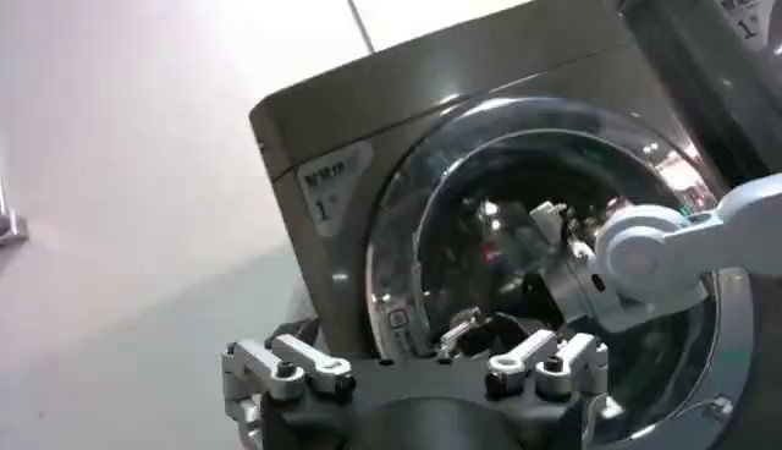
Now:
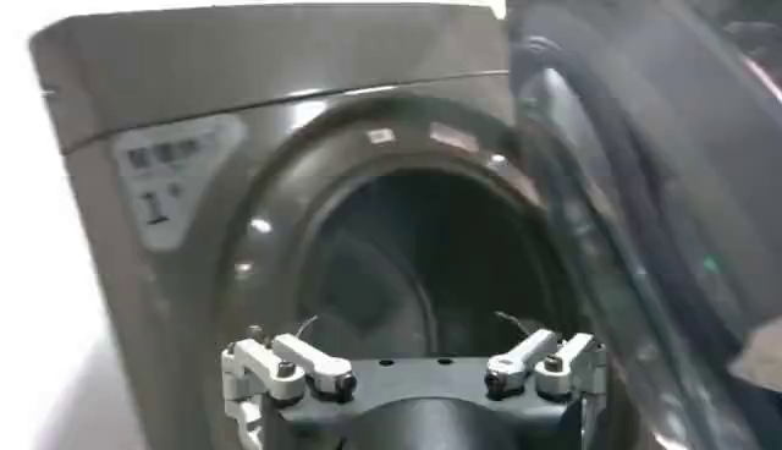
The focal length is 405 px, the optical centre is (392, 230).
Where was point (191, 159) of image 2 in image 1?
[341, 176]
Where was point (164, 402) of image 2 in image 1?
[338, 331]
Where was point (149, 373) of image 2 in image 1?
[328, 313]
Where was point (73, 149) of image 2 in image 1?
[276, 179]
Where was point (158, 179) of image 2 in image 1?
[323, 192]
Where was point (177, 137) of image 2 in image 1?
[332, 163]
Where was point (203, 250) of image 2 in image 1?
[353, 236]
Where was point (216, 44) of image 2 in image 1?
[350, 91]
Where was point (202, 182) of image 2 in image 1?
[349, 191]
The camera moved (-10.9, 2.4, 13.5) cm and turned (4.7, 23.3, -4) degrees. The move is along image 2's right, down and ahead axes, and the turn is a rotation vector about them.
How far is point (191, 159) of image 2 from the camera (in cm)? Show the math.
Same point in image 1: (341, 176)
Lens distortion: small
Corrected for the turn = (341, 176) rotated by (-4.7, -23.3, 4) degrees = (159, 194)
Parallax in y = 194 - 159 = 35 px
Pixels from centre = 194 - 230 = -36 px
Depth = (focal length × move down - pixels from centre × move ahead) / parallax = (405 × 2.4 - (-36) × 13.5) / 35 = (972 - (-486)) / 35 = 1458 / 35 = 41.7 cm
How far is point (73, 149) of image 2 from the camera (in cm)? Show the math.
Same point in image 1: (276, 179)
Lens distortion: small
Corrected for the turn = (276, 179) rotated by (-4.7, -23.3, 4) degrees = (67, 188)
Parallax in y = 188 - 149 = 39 px
Pixels from centre = 188 - 230 = -42 px
Depth = (focal length × move down - pixels from centre × move ahead) / parallax = (405 × 2.4 - (-42) × 13.5) / 39 = (972 - (-567)) / 39 = 1539 / 39 = 39.5 cm
